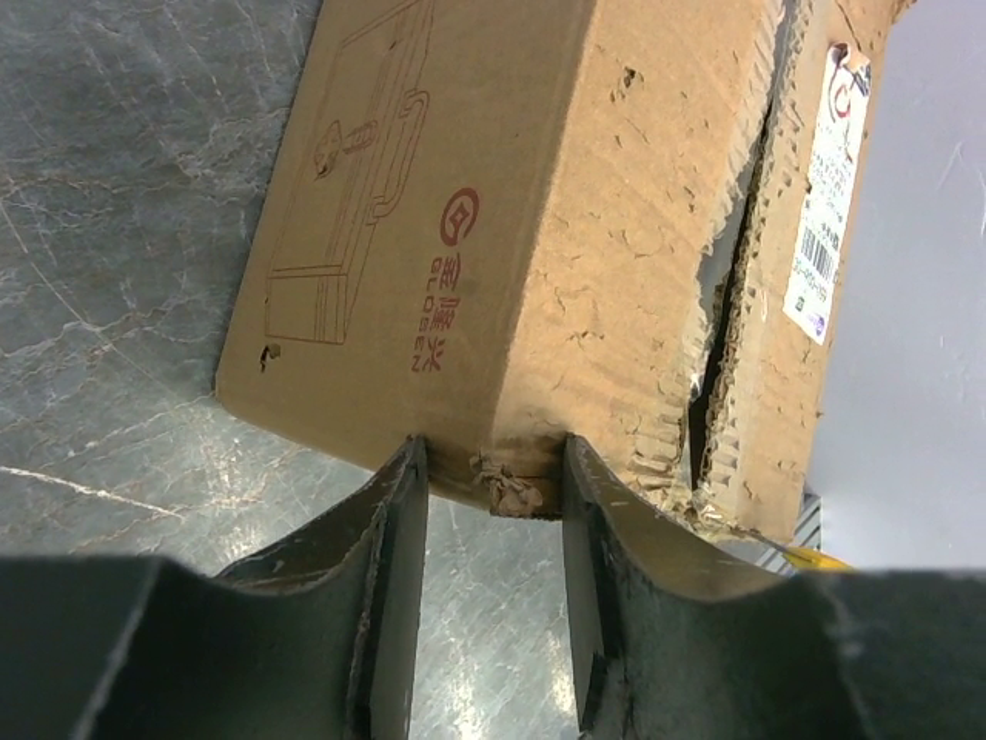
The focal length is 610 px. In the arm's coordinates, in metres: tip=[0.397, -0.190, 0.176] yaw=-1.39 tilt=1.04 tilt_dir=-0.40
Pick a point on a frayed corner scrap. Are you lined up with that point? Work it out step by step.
Frayed corner scrap: pixel (512, 491)
Spot straight below the gripper: (493, 450)
Offset right in the image ~ -0.012 m (measured parallel to the ground, though from here the point appears right of the landing spot)
Offset up in the image ~ -0.005 m
Image right, in the arm's axes = (cos(yaw), sin(yaw)) = (cos(-1.39), sin(-1.39)) = (0.180, -0.984)
Image up, in the arm's axes = (-sin(yaw), cos(yaw)) = (0.984, 0.180)
Move = offset right * image right + offset up * image up = -0.012 * (0.180, -0.984) + (-0.005) * (0.984, 0.180) = (-0.007, 0.011) m
Target = tip + move = (0.397, -0.190) + (-0.007, 0.011) = (0.390, -0.179) m
Length of the move = sqrt((-0.007)**2 + 0.011**2) = 0.013 m
Lined up (within 0.02 m)? 0.013 < 0.02, so yes
